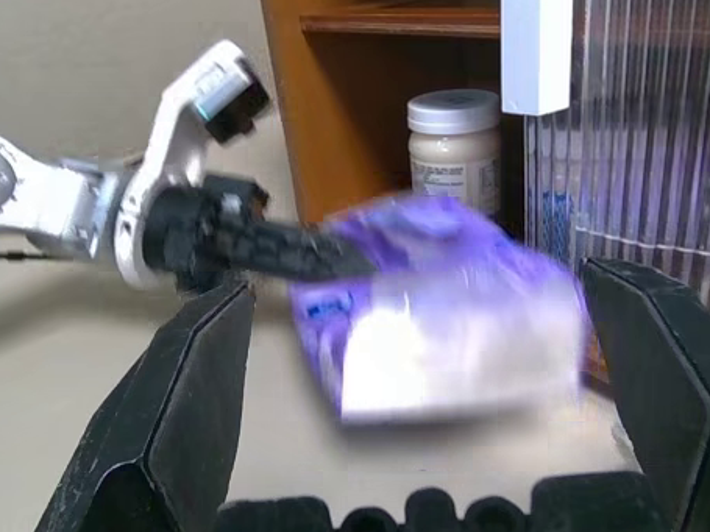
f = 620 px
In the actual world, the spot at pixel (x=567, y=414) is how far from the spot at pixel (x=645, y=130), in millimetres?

126

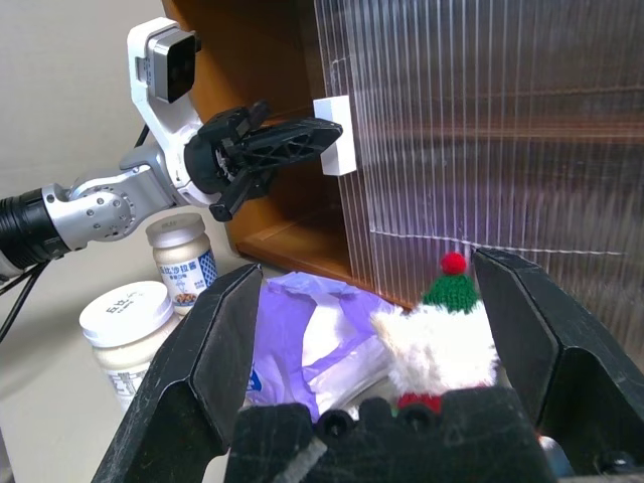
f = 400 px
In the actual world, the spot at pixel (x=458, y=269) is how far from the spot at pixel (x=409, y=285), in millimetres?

130

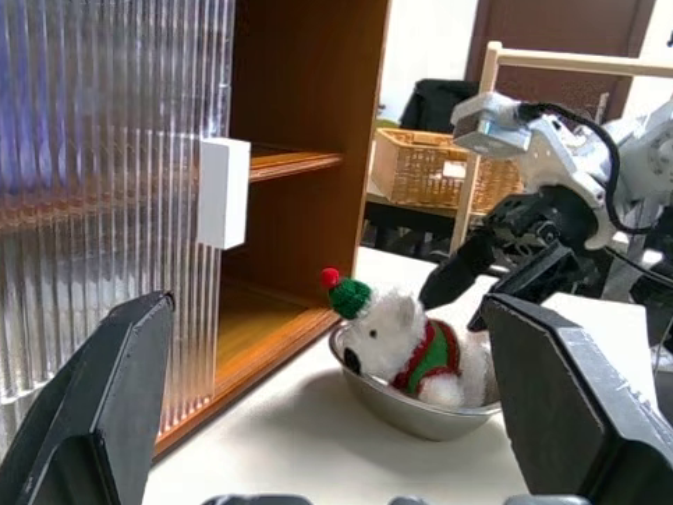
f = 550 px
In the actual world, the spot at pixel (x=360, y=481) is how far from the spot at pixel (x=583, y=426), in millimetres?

290

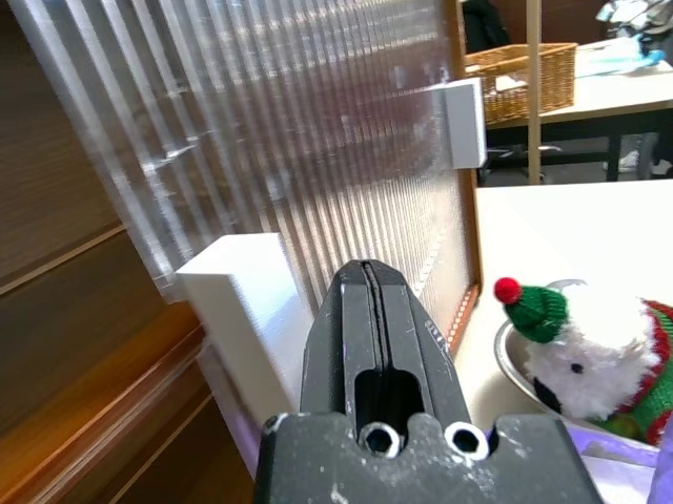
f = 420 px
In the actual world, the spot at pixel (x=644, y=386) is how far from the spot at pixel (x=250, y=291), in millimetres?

226

